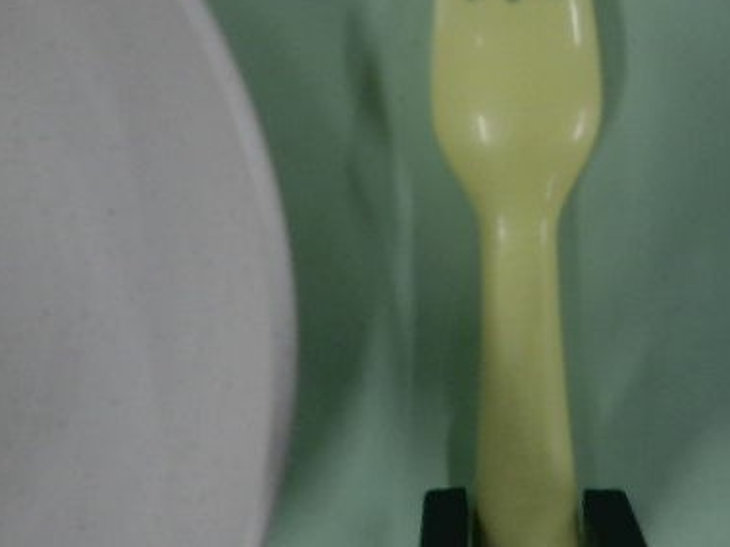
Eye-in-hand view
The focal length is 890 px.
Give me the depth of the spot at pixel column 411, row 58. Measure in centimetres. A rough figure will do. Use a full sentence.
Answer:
The distance between the camera and the spot at pixel column 411, row 58 comes out to 14 centimeters.
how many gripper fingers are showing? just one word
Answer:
two
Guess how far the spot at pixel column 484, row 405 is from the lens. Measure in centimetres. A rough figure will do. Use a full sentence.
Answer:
The estimated depth of the spot at pixel column 484, row 405 from the camera is 14 centimeters.
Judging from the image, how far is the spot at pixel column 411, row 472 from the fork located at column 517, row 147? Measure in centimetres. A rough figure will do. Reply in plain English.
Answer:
Straight-line distance, the spot at pixel column 411, row 472 to the fork located at column 517, row 147: 6 centimeters.
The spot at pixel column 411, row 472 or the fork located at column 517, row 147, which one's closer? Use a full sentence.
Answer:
In the comparison between the fork located at column 517, row 147 and the spot at pixel column 411, row 472, the closer to the camera is the fork located at column 517, row 147.
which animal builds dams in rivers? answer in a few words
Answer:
the beaver
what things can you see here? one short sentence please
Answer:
a yellow plastic fork, part of a pale round plate, a green surface and the tips of a black gripper.
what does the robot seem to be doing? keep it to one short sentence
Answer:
it seems to be picking up or placing a piece of cutlery beside a plate.
